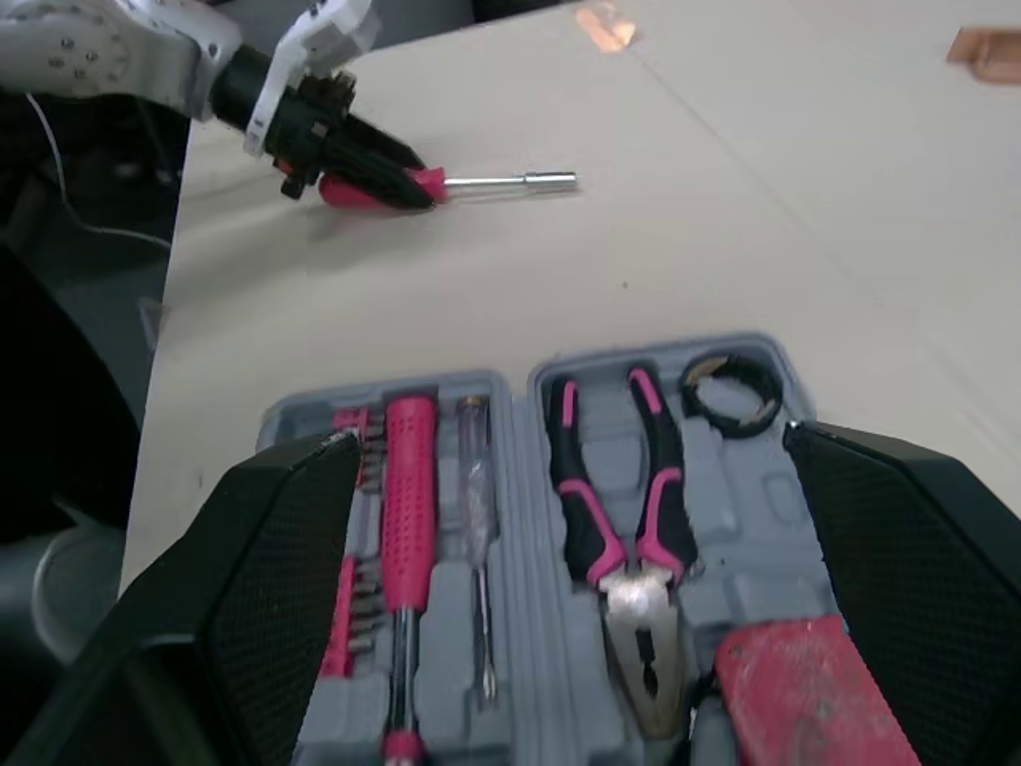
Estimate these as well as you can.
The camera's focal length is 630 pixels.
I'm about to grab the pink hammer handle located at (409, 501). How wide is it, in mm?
22 mm.
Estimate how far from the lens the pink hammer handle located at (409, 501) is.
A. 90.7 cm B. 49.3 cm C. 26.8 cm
C
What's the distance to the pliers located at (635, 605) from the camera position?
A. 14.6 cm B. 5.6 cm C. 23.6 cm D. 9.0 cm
C
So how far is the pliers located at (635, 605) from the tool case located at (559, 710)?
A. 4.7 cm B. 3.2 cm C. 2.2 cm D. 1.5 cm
A
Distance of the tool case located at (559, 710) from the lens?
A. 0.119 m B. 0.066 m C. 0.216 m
C
